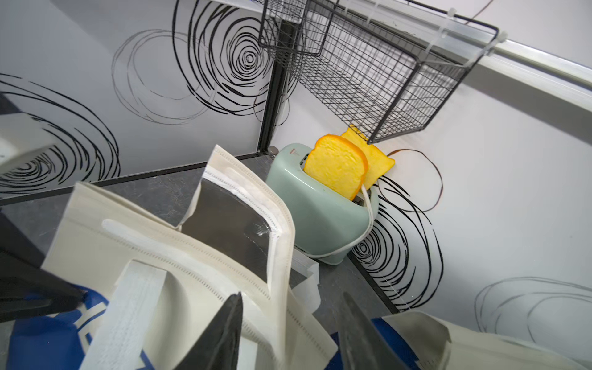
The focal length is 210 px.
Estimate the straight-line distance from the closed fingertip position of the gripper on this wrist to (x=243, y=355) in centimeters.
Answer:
6.1

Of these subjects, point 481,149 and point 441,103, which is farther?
point 481,149

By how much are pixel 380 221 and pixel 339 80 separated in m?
0.296

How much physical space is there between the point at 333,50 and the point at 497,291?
19.04 inches

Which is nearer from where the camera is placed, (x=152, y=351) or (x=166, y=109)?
(x=152, y=351)

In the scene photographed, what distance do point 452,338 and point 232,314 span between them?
0.511ft

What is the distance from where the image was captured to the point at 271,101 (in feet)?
2.004

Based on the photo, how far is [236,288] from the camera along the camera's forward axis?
0.141 meters

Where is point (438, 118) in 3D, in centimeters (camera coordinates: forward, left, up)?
(34.3, -24.6, 10.1)

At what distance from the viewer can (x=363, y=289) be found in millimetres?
448

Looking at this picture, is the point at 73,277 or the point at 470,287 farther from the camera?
the point at 470,287

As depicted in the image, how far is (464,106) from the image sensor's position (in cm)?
31.3

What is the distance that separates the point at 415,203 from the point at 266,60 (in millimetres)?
480

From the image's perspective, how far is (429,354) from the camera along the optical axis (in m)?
0.182

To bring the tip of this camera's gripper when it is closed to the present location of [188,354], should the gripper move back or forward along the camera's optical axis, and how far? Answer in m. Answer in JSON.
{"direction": "back", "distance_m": 0.033}

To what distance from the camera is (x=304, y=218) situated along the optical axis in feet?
1.319

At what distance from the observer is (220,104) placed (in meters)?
0.550

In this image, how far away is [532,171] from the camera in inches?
10.78

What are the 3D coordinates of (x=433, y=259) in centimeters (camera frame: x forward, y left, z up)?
(39.6, -27.4, -13.4)

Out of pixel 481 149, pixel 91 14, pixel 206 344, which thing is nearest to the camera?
pixel 206 344

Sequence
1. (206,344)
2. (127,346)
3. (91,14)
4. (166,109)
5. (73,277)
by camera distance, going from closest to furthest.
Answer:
(206,344)
(127,346)
(73,277)
(91,14)
(166,109)

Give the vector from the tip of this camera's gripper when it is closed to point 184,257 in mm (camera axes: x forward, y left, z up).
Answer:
(48, 73, 3)

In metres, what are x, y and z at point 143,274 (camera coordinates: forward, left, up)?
(0.142, 0.101, -0.058)

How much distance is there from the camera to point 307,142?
1.930ft

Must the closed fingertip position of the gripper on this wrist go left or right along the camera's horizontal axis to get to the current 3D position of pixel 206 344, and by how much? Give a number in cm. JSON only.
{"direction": "left", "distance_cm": 2.7}

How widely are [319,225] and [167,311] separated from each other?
0.932 feet

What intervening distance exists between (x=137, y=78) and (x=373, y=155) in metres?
0.492
